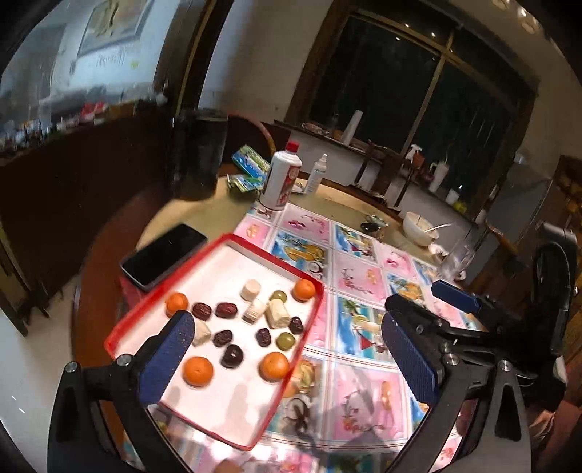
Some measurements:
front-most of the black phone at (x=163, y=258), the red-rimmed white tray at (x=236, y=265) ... The black phone.
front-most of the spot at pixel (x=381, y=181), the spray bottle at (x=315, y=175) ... The spray bottle at (x=315, y=175).
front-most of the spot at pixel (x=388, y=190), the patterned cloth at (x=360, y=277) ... The patterned cloth at (x=360, y=277).
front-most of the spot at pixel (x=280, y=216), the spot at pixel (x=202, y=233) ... The spot at pixel (x=202, y=233).
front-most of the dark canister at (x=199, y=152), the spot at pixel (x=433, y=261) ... The dark canister at (x=199, y=152).
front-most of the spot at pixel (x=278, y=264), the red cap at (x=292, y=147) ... The spot at pixel (x=278, y=264).
